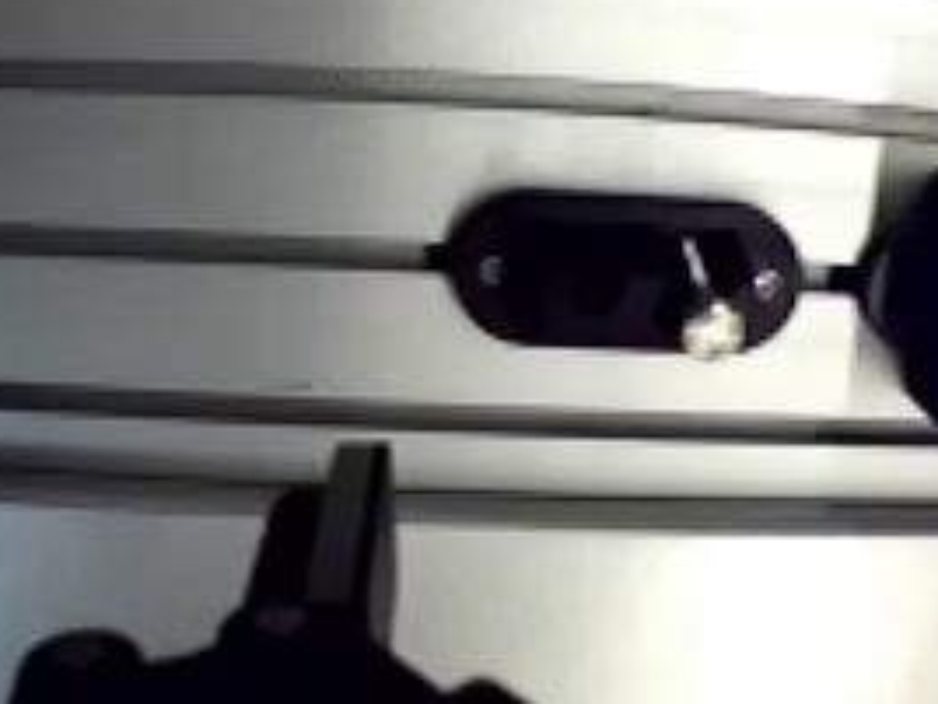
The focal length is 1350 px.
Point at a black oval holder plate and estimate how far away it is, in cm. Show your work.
Location: (565, 260)
Opposite edges: (438, 263), (798, 282)
Size in the image = √((798 − 438)² + (282 − 263)²) = 361 px
Real size ≈ 10.8 cm
Distance from the camera = focal length × real size ÷ size in the image = 1350 × 10.8 ÷ 361 = 40.4 cm
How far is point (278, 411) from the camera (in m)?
0.415
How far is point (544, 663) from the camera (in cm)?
42.6
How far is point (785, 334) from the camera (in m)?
0.412
